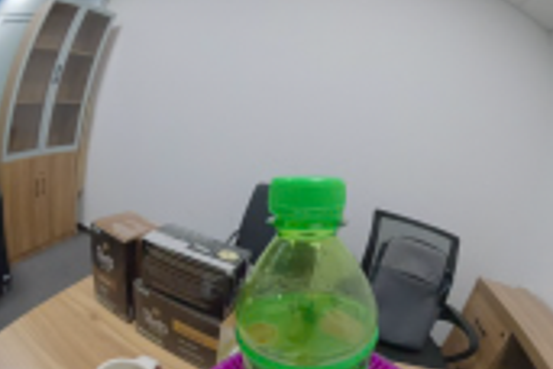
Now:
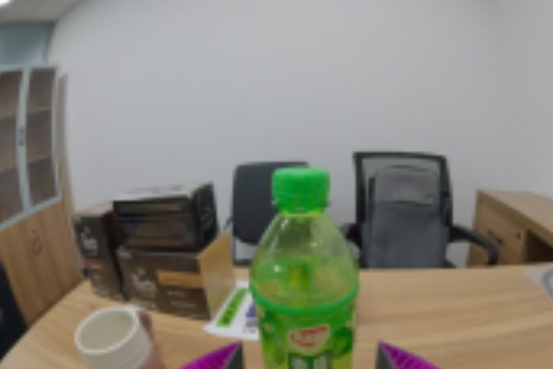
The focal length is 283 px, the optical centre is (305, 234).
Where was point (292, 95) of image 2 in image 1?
[332, 130]
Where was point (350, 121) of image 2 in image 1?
[380, 173]
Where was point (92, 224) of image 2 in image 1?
[112, 244]
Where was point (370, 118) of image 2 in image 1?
[399, 176]
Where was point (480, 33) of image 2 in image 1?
[529, 122]
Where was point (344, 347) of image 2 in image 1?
moved
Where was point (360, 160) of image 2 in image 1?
[379, 218]
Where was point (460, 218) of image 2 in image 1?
[454, 299]
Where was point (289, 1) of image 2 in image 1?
[359, 34]
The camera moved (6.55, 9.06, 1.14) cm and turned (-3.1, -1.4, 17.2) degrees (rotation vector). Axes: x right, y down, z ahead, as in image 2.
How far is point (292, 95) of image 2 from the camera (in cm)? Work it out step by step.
Match in image 1: (332, 130)
Lens distortion: too large to triangulate
Depth ≈ 135.8 cm
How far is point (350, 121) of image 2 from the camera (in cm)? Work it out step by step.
Match in image 1: (380, 173)
Lens distortion: too large to triangulate
Depth ≈ 138.2 cm
